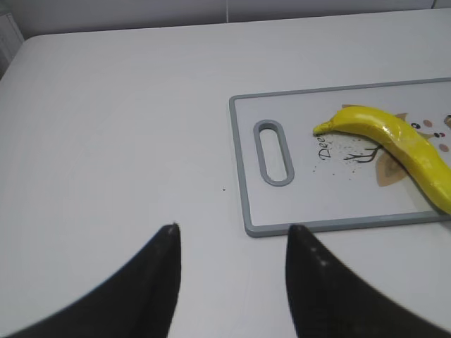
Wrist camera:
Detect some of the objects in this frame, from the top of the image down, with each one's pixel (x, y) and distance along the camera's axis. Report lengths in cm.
1. yellow banana: [422, 160], 38.4 cm
2. white cutting board: [340, 182], 40.4 cm

